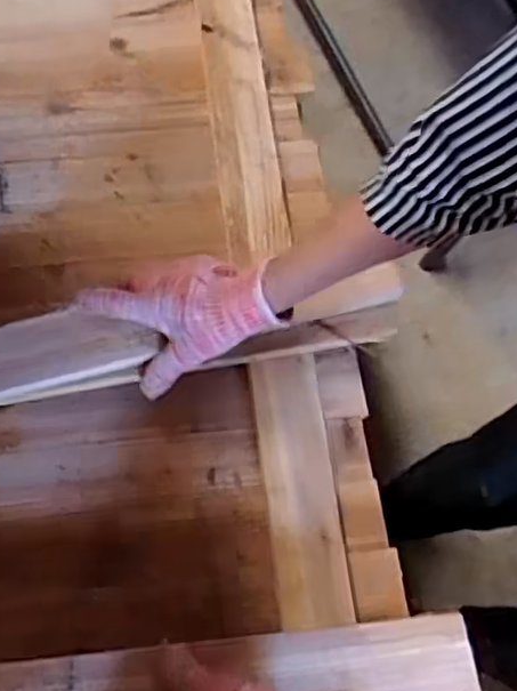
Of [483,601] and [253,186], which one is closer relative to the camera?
[253,186]

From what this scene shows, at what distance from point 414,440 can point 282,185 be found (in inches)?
29.31

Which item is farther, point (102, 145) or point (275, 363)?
point (102, 145)

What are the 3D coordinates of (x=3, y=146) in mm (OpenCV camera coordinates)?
(-274, -215, 740)

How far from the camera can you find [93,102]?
770mm

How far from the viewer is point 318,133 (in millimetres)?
1641

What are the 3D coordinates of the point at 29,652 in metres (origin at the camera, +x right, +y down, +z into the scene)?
(-0.192, 0.258, 0.580)

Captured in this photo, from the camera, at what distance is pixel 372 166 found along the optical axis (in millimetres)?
1724

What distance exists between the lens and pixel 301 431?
0.669 m

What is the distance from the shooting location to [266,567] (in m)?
0.639

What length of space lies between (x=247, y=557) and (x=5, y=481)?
0.229 meters

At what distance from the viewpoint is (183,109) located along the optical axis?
78.5 cm

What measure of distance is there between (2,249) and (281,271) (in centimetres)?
30.5

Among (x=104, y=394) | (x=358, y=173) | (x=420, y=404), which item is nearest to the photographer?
(x=104, y=394)

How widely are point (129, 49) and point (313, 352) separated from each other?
40.8cm

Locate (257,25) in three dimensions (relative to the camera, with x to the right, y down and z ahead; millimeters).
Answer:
(-4, -366, 827)

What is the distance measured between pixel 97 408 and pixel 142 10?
477 mm

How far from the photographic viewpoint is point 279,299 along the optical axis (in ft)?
1.885

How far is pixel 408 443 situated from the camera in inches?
53.88

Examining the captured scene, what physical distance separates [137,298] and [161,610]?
27.1 centimetres

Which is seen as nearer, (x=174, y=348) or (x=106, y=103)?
(x=174, y=348)

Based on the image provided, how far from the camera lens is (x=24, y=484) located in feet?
2.077

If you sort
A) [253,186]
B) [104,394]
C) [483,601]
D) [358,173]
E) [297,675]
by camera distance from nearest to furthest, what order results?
1. [297,675]
2. [104,394]
3. [253,186]
4. [483,601]
5. [358,173]
